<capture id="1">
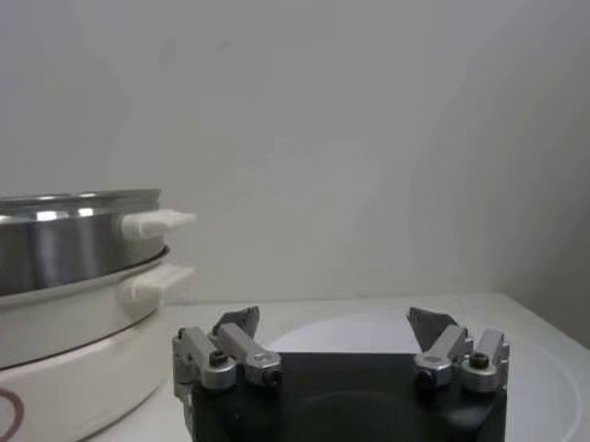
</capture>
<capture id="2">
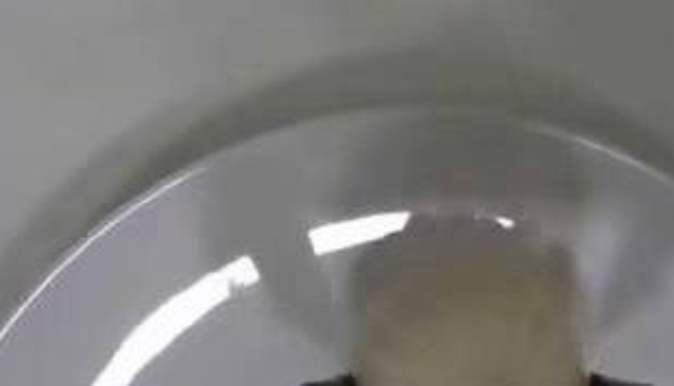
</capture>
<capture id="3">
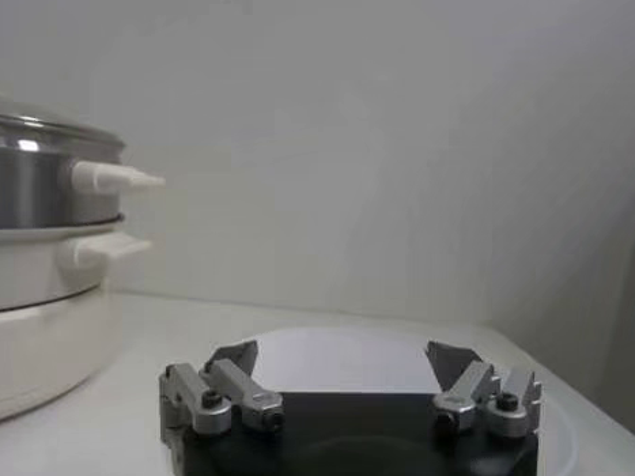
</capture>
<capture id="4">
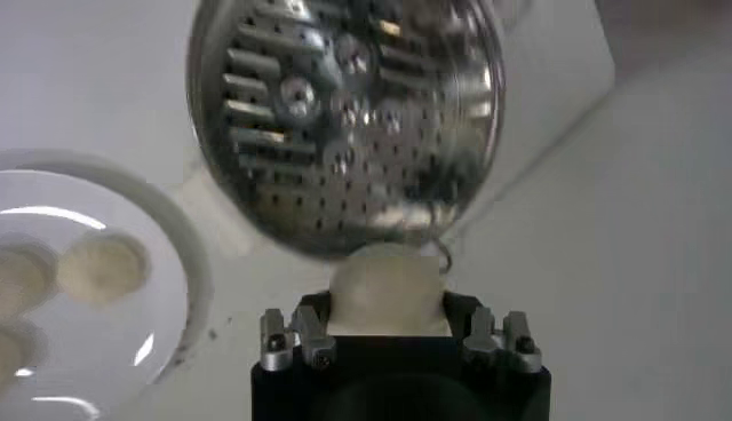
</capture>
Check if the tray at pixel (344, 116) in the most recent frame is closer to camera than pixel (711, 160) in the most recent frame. Yes
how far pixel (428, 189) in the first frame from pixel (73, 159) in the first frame 0.648 m
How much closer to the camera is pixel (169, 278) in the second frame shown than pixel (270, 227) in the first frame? 0.491 m
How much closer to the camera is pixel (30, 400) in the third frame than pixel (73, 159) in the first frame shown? 0.405 m
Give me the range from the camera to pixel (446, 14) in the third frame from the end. 0.245 m
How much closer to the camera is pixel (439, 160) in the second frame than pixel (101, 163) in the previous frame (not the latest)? 0.127 m
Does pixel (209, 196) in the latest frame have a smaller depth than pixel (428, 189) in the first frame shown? Yes
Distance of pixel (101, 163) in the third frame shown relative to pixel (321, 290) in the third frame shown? 0.428 m
